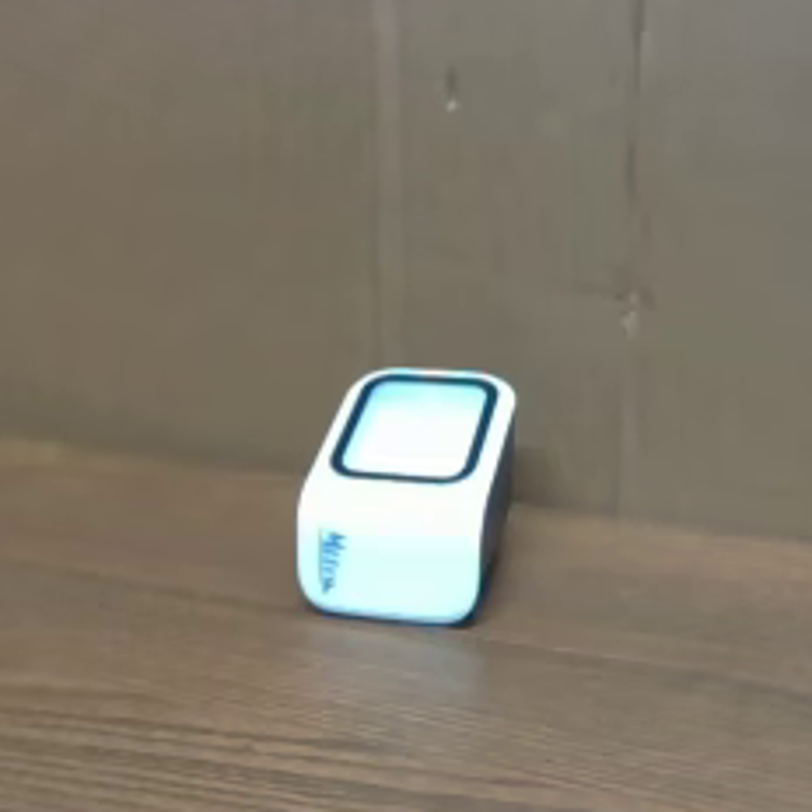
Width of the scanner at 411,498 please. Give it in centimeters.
9.4cm
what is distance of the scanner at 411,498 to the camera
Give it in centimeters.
52.4cm
